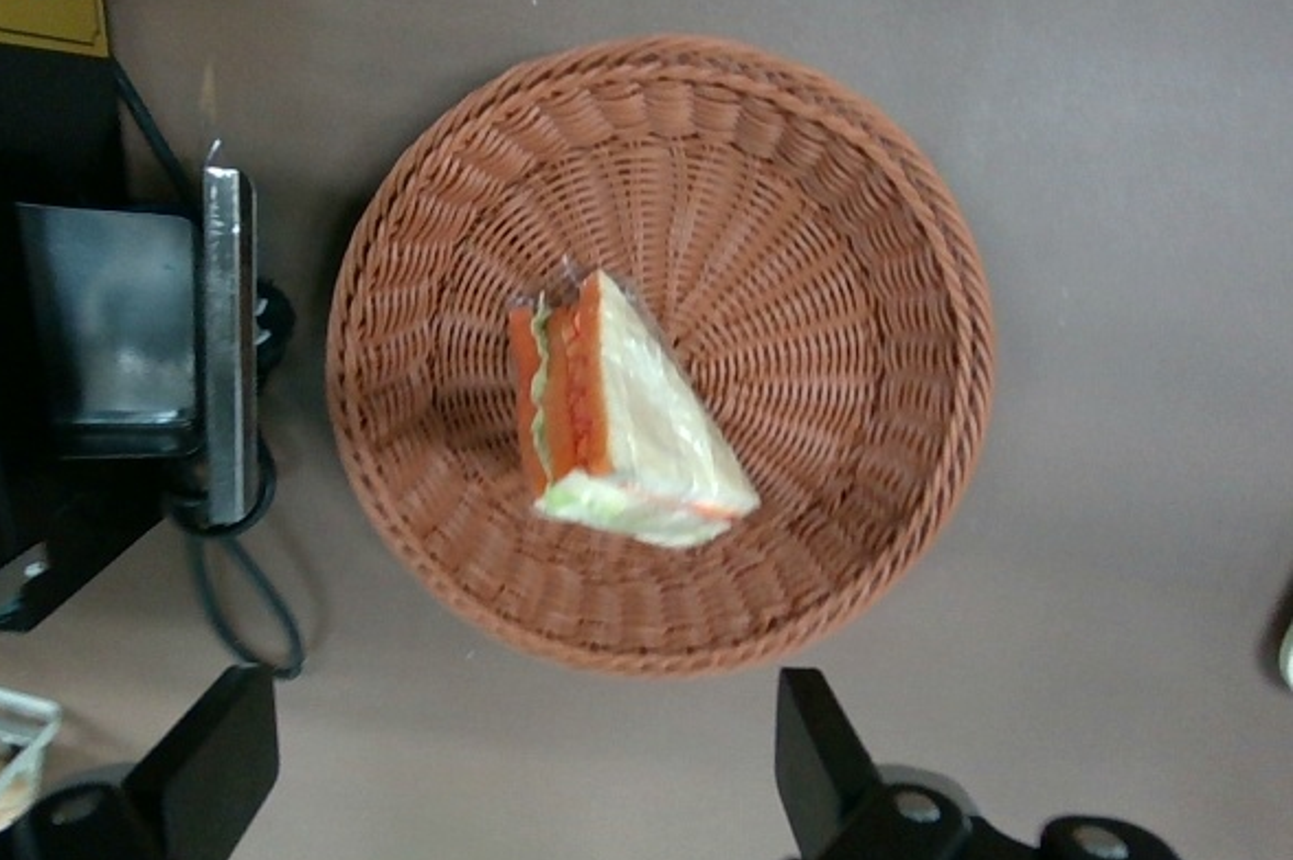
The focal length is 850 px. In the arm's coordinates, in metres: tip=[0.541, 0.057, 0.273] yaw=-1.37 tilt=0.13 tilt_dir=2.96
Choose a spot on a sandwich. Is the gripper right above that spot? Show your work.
Sandwich: at (624, 420)
Going straight down, the gripper lands at: (581, 428)
Offset right in the picture ≈ 0.016 m
Offset up in the picture ≈ 0.003 m
Picture right, in the arm's axes = (cos(yaw), sin(yaw)) = (cos(-1.37), sin(-1.37)) = (0.199, -0.980)
Picture up, in the arm's axes = (-sin(yaw), cos(yaw)) = (0.980, 0.199)
Move = offset right · picture right + offset up · picture up = 0.016 · (0.199, -0.980) + 0.003 · (0.980, 0.199) = (0.006, -0.015) m
Goal = tip + move = (0.541, 0.057) + (0.006, -0.015) = (0.547, 0.042) m
Length of the move = √(0.006² + (-0.015)²) = 0.016 m
Lined up (within 0.02 m)? 0.016 < 0.02, so yes
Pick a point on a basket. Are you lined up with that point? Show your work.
Basket: at (855, 264)
Going straight down, the gripper lands at: (581, 428)
Offset right in the picture ≈ 0.122 m
Offset up in the picture ≈ 0.049 m
Picture right, in the arm's axes = (cos(yaw), sin(yaw)) = (cos(-1.37), sin(-1.37)) = (0.199, -0.980)
Picture up, in the arm's axes = (-sin(yaw), cos(yaw)) = (0.980, 0.199)
Move = offset right · picture right + offset up · picture up = 0.122 · (0.199, -0.980) + 0.049 · (0.980, 0.199) = (0.072, -0.110) m
Goal = tip + move = (0.541, 0.057) + (0.072, -0.110) = (0.613, -0.053) m
Length of the move = √(0.072² + (-0.110)²) = 0.131 m
Lined up (within 0.02 m)? 0.131 ≥ 0.02, so no
